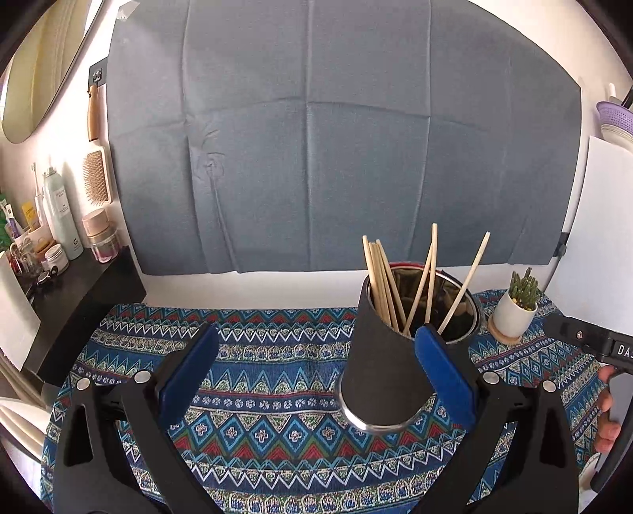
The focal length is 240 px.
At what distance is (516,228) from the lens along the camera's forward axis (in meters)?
0.454

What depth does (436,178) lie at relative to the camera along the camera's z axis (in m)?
0.384

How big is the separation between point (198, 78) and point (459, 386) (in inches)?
17.74

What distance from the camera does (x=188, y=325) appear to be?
34.1cm

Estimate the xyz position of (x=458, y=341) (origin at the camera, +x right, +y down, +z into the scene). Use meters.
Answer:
(0.098, 0.057, 0.140)

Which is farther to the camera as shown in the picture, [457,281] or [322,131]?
[322,131]

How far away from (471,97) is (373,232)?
12.96 inches

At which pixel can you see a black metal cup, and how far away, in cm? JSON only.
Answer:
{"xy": [385, 372], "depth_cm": 17.0}

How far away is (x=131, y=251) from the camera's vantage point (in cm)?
42.4

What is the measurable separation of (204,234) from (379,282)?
0.343 meters

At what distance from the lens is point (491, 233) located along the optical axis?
17.97 inches

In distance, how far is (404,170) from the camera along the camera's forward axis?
37.6 centimetres

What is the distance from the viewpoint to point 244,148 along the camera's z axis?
34.3 cm

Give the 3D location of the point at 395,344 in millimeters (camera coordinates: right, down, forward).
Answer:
(55, 60, 153)

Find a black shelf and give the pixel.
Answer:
(79, 284)

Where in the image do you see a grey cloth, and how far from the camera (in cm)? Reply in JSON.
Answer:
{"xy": [316, 158], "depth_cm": 35.9}

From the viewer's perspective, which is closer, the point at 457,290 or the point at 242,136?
the point at 457,290

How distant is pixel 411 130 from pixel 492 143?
0.624 feet

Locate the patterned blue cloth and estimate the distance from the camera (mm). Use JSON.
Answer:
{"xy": [277, 378], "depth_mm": 280}

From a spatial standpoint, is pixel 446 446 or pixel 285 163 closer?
pixel 446 446

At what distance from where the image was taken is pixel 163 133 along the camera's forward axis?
31.2 cm
